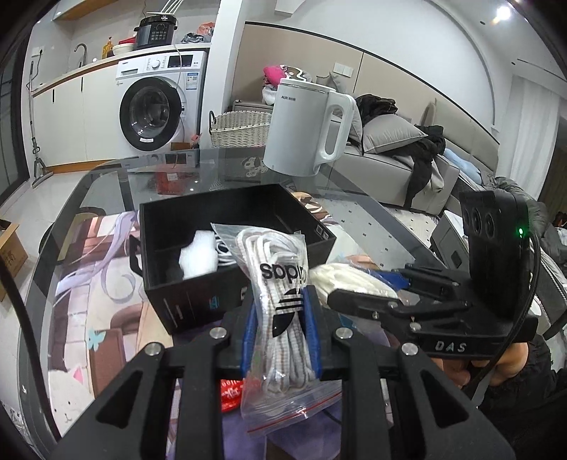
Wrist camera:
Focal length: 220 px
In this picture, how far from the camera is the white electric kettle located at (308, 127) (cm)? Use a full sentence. In camera coordinates, the white electric kettle located at (308, 127) has a depth of 43.3 centimeters.
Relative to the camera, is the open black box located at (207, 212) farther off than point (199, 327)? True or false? True.
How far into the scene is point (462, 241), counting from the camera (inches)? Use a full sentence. The estimated depth of point (462, 241) from the camera is 25.8 inches.
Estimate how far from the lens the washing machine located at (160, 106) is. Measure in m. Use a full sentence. The range from the camera to the washing machine located at (160, 106) is 1.071 meters.
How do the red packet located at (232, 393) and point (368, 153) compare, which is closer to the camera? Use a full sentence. Of point (368, 153) and the red packet located at (232, 393), the one nearer the lens is the red packet located at (232, 393).
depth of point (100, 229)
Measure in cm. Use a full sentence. Point (100, 229) appears at a camera distance of 24.7 centimeters.
